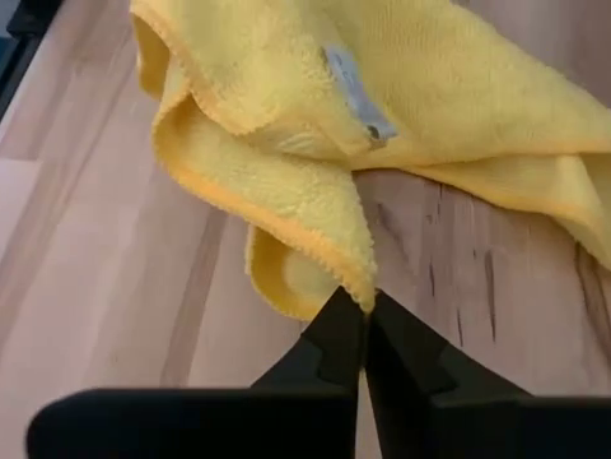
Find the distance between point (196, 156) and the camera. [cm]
12.0cm.
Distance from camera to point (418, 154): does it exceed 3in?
Yes.
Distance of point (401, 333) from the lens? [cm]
7.7cm.
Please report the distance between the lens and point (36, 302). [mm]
189mm.
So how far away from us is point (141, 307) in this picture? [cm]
18.2cm.
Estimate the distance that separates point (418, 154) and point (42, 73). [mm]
220mm.
